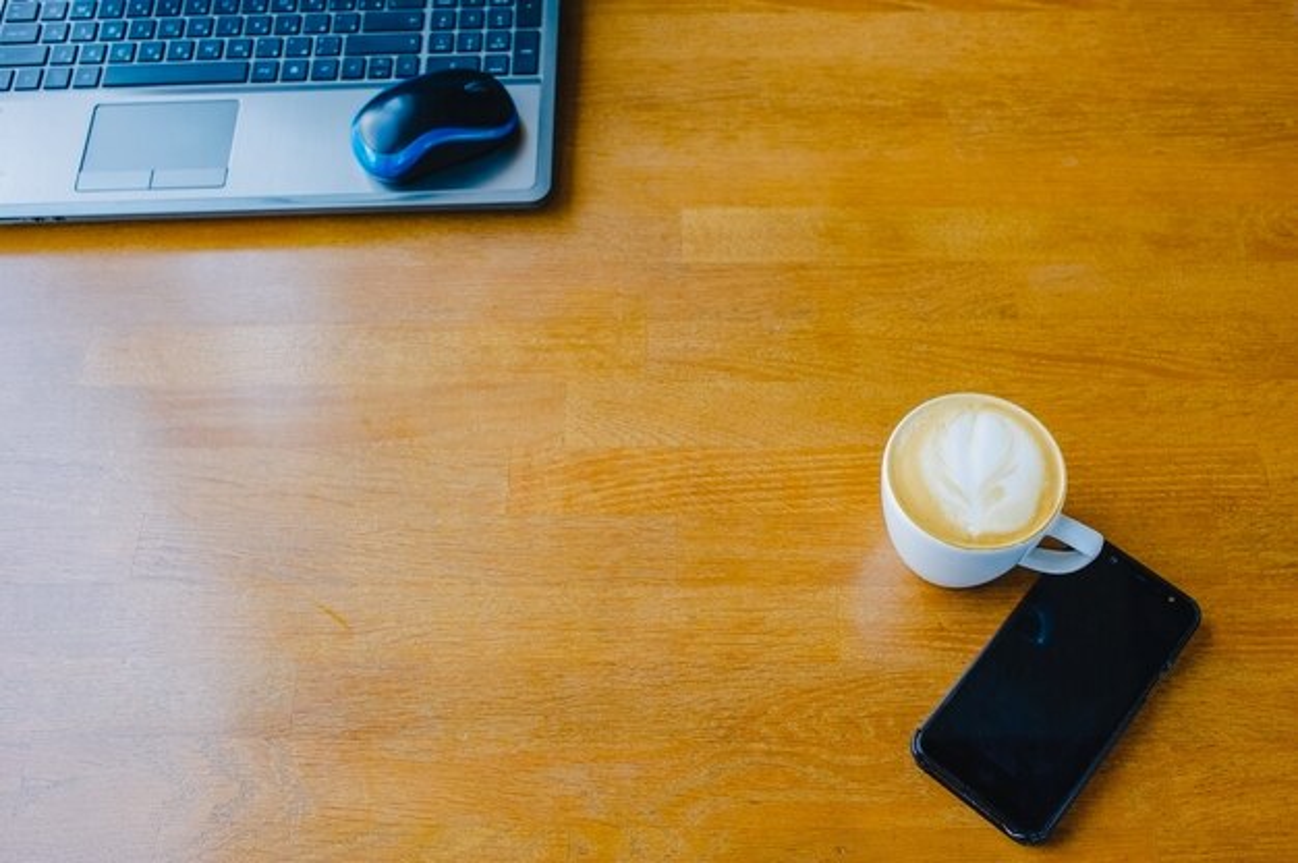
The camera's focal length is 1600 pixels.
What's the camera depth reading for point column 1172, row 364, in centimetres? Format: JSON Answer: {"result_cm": 86.5}
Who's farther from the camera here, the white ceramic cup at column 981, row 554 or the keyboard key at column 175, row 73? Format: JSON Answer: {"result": "keyboard key"}
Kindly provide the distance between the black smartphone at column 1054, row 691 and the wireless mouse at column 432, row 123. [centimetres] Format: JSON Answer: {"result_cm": 45.1}
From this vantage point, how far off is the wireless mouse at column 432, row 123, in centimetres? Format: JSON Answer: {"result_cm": 89.0}
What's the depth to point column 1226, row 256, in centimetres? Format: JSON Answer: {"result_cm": 89.5}
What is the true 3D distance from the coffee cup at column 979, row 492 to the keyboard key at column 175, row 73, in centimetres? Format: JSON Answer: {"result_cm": 53.4}
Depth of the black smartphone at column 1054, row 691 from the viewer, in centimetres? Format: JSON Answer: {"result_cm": 77.9}
